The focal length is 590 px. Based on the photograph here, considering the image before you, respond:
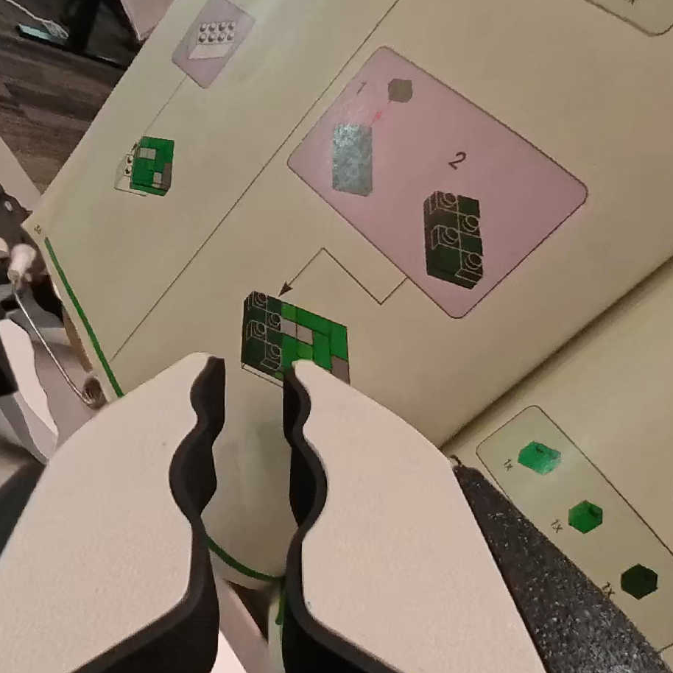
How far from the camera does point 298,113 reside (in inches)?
6.12

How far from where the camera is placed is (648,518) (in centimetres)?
11.4

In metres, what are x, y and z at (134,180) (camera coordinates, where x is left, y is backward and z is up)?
(0.061, -0.174, 0.044)

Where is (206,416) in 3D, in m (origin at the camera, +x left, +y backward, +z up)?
(0.026, -0.109, -0.016)

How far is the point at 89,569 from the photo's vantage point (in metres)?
0.07

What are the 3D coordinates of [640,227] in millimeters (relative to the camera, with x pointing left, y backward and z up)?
(-59, -133, 20)

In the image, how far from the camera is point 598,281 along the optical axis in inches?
5.29

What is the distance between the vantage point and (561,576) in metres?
0.08

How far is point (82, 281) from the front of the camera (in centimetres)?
17.3

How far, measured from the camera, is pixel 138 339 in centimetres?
16.0

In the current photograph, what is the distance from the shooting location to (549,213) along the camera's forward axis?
13.4 cm

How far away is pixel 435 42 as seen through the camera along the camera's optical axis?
146 millimetres
